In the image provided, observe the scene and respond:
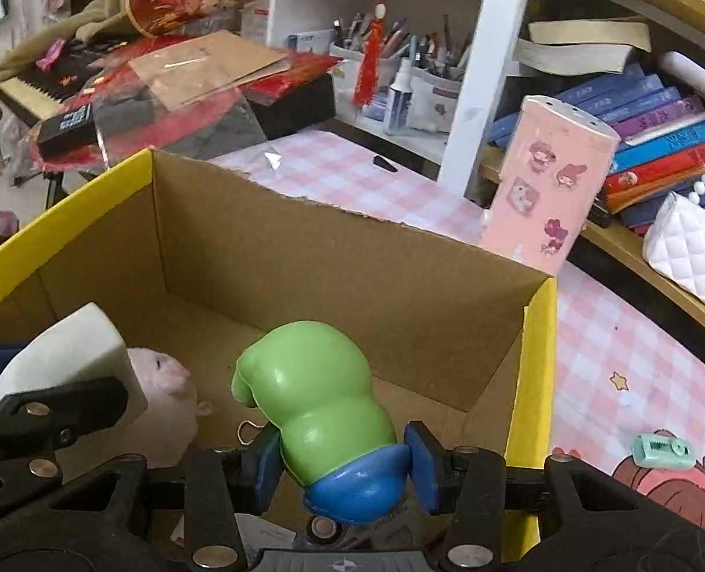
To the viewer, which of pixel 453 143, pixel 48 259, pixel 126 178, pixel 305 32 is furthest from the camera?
pixel 305 32

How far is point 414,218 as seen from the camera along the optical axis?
433 mm

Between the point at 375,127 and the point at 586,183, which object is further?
the point at 375,127

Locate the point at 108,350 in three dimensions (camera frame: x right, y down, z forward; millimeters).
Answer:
(-81, 20, 127)

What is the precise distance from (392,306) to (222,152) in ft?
1.06

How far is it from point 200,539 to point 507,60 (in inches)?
18.59

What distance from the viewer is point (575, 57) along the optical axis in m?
0.37

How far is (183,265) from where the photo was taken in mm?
273

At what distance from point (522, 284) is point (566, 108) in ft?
0.70

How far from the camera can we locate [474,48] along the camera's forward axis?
0.40 m

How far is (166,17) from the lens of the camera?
64.2 centimetres

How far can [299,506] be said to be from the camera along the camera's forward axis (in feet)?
0.66

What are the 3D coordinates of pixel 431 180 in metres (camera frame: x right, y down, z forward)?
(0.103, -0.140, 0.552)

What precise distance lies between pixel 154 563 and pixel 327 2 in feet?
2.75

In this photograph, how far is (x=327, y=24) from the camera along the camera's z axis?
698 mm

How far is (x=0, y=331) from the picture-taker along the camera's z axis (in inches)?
6.12

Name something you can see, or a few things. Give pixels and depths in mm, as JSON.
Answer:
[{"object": "pink case", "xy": [552, 186], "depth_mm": 312}, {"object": "box", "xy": [535, 383], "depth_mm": 146}, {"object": "worktop", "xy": [619, 348], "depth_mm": 339}, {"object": "plush", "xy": [163, 401], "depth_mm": 184}, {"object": "block", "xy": [67, 348], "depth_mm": 121}, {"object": "green toy", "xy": [314, 401], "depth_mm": 127}]

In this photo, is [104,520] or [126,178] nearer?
[104,520]
